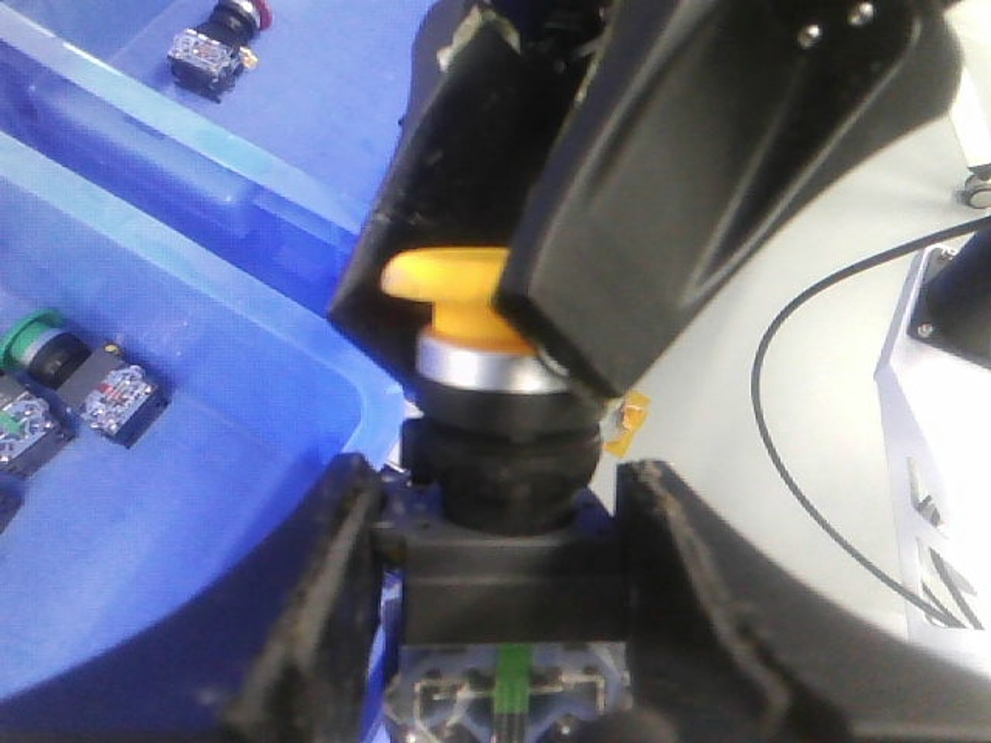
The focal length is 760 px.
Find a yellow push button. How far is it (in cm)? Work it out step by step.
Pixel: (456, 279)
Edges: (458, 248), (458, 344)
Apparent size = 344 - 248 = 96 px
Real size ≈ 1.3 cm
Depth = focal length × real size / apparent size = 760 × 1.3 / 96 = 10.3 cm
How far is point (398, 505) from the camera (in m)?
0.11
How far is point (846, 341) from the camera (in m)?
1.48
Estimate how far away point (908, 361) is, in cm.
41.1
